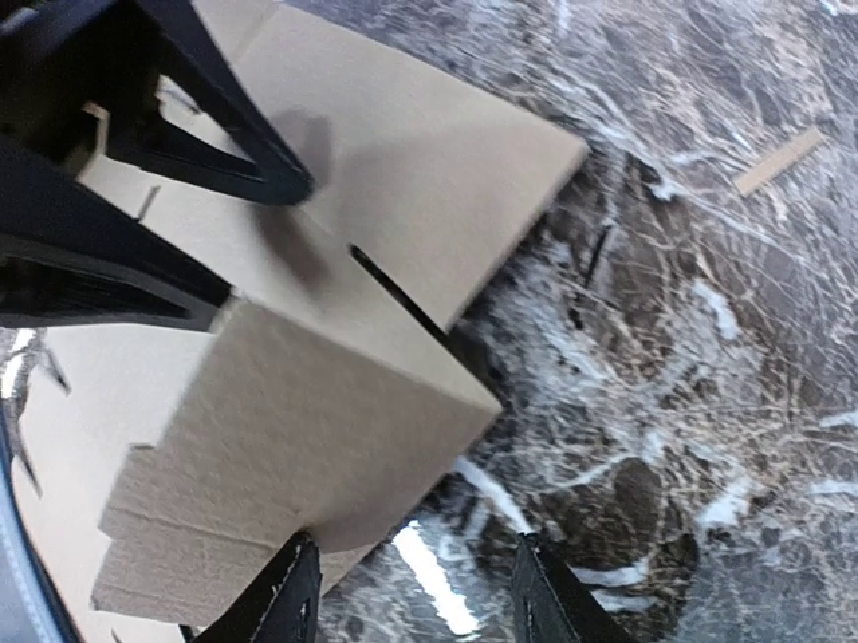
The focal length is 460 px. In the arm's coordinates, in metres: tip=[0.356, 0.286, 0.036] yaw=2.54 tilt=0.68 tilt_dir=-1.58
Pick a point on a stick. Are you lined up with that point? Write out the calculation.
Stick: at (782, 161)
Spot straight below the gripper: (451, 526)
Error right in the image ~ 0.089 m
Error up in the image ~ 0.089 m
Image right, in the arm's axes = (cos(yaw), sin(yaw)) = (cos(2.54), sin(2.54)) = (-0.824, 0.566)
Image up, in the arm's axes = (-sin(yaw), cos(yaw)) = (-0.566, -0.824)
Move = error right * image right + error up * image up = 0.089 * (-0.824, 0.566) + 0.089 * (-0.566, -0.824) = (-0.124, -0.023) m
Target = tip + move = (0.356, 0.286) + (-0.124, -0.023) = (0.232, 0.263) m
Distance to move = sqrt((-0.124)**2 + (-0.023)**2) = 0.126 m
Lined up (within 0.02 m)? 0.126 >= 0.02, so no
